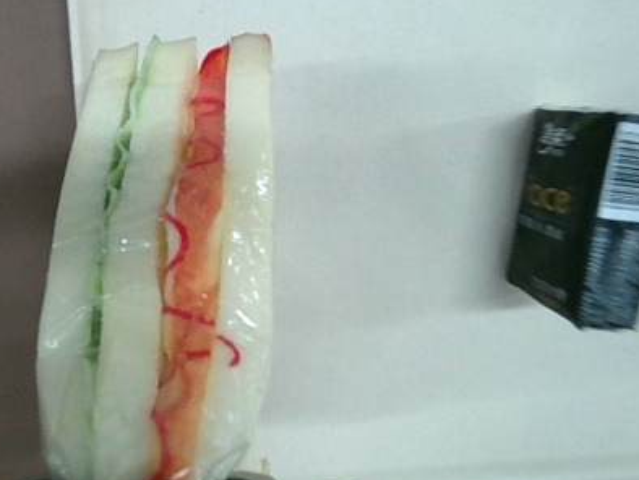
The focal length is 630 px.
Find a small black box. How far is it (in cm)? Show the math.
Pixel: (592, 214)
Opposite edges: (571, 323), (609, 112)
Size in the image = √((609 − 571)² + (323 − 112)²) = 214 px
True size ≈ 7.6 cm
Depth = focal length × true size ÷ size in the image = 630 × 7.6 ÷ 214 = 22.4 cm
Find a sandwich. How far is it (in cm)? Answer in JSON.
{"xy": [161, 305], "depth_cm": 12.4}
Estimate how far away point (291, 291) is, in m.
0.267
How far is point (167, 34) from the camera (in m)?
0.248
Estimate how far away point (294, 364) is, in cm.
27.2
